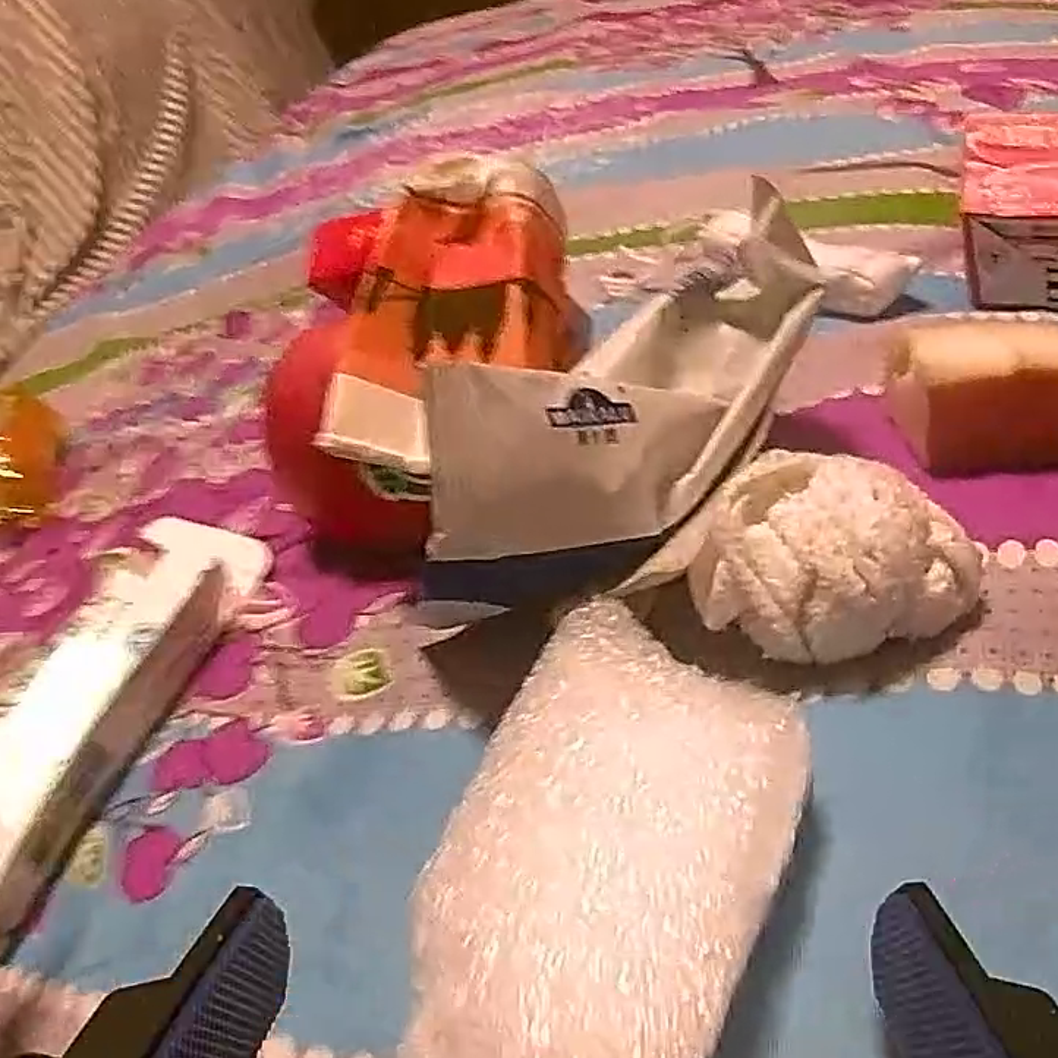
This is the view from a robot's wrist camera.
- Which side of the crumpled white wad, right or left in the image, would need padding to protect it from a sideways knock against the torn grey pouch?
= left
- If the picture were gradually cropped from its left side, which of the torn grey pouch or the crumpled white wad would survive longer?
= the crumpled white wad
